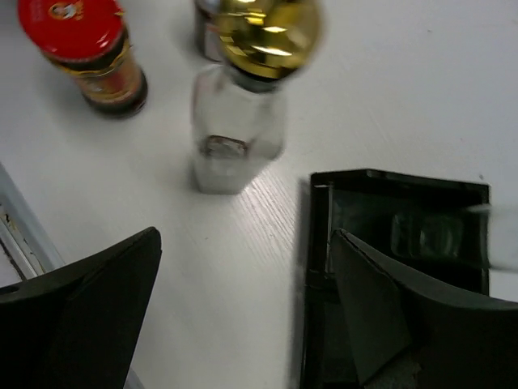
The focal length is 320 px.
(1) Is 6.7 cm more than the distance from the fingertips to the gold pourer at x=269, y=36?
Solution: No.
(2) What's the fingertip-to-target distance if the target is the red-capped jar at x=82, y=36? Roughly is fine.
Solution: 18 cm, roughly.
